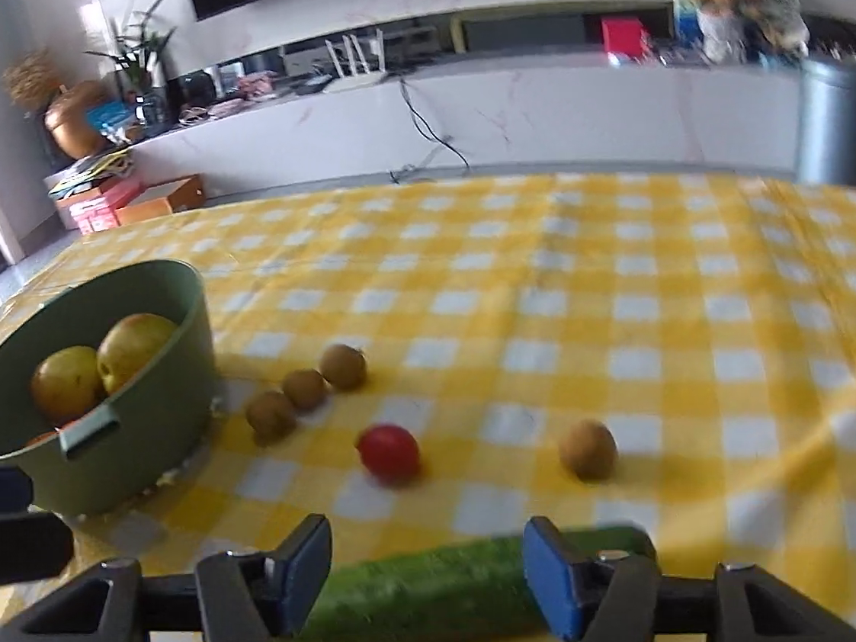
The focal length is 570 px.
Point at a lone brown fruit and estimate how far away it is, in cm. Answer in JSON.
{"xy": [588, 450], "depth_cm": 25.9}
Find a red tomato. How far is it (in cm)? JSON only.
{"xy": [390, 451], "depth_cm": 28.0}
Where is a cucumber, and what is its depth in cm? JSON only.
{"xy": [431, 596], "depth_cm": 20.1}
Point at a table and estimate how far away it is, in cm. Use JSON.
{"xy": [781, 306], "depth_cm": 33.0}
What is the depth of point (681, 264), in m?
0.392
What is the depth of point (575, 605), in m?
0.094
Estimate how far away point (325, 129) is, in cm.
175.3
